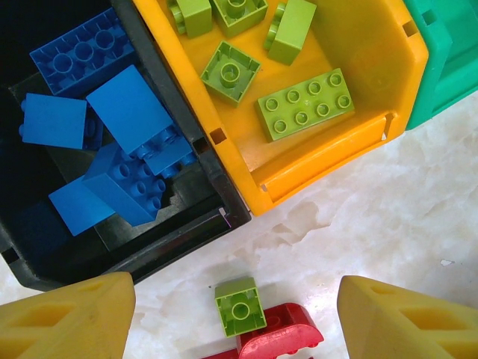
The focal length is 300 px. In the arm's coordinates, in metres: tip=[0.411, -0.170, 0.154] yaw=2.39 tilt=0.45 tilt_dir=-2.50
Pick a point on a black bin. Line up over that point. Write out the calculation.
Black bin: pixel (47, 258)
Spot straight below the gripper: (223, 231)
Error right in the picture ≈ -0.099 m
Error up in the picture ≈ -0.010 m
Picture right, in the arm's axes = (cos(yaw), sin(yaw)) = (cos(2.39), sin(2.39)) = (-0.731, 0.683)
Picture up, in the arm's axes = (-sin(yaw), cos(yaw)) = (-0.683, -0.731)
Move = error right · picture right + error up · picture up = -0.099 · (-0.731, 0.683) + (-0.010) · (-0.683, -0.731) = (0.079, -0.060) m
Target = tip + move = (0.411, -0.170) + (0.079, -0.060) = (0.490, -0.230) m
Length of the move = √(0.079² + (-0.060)²) = 0.099 m
Already lined up (within 0.02 m)? 0.099 ≥ 0.02, so no
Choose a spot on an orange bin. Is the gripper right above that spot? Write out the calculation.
Orange bin: pixel (370, 39)
Spot straight below the gripper: (223, 231)
Error right in the picture ≈ 0.084 m
Error up in the picture ≈ 0.115 m
Picture right, in the arm's axes = (cos(yaw), sin(yaw)) = (cos(2.39), sin(2.39)) = (-0.731, 0.683)
Picture up, in the arm's axes = (-sin(yaw), cos(yaw)) = (-0.683, -0.731)
Move = error right · picture right + error up · picture up = 0.084 · (-0.731, 0.683) + 0.115 · (-0.683, -0.731) = (-0.140, -0.027) m
Target = tip + move = (0.411, -0.170) + (-0.140, -0.027) = (0.271, -0.197) m
Length of the move = √((-0.140)² + (-0.027)²) = 0.143 m
Lined up (within 0.02 m)? 0.143 ≥ 0.02, so no
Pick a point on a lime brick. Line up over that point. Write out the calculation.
Lime brick: pixel (319, 99)
Spot straight below the gripper: (223, 231)
Error right in the picture ≈ 0.067 m
Error up in the picture ≈ 0.090 m
Picture right, in the arm's axes = (cos(yaw), sin(yaw)) = (cos(2.39), sin(2.39)) = (-0.731, 0.683)
Picture up, in the arm's axes = (-sin(yaw), cos(yaw)) = (-0.683, -0.731)
Move = error right · picture right + error up · picture up = 0.067 · (-0.731, 0.683) + 0.090 · (-0.683, -0.731) = (-0.110, -0.020) m
Target = tip + move = (0.411, -0.170) + (-0.110, -0.020) = (0.301, -0.190) m
Length of the move = √((-0.110)² + (-0.020)²) = 0.112 m
Already lined up (within 0.02 m)? 0.112 ≥ 0.02, so no
